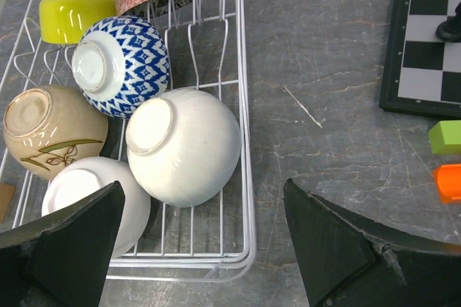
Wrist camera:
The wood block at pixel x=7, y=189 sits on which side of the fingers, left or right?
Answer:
It's left for the wood block at pixel x=7, y=189.
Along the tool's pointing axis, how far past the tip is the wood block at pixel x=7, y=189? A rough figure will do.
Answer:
0.12 metres forward.
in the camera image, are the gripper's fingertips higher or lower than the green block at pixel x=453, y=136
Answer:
The gripper's fingertips are lower in the camera image.
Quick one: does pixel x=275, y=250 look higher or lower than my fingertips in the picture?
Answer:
Pixel x=275, y=250 is lower in the picture.
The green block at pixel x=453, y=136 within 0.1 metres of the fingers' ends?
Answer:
Nope.
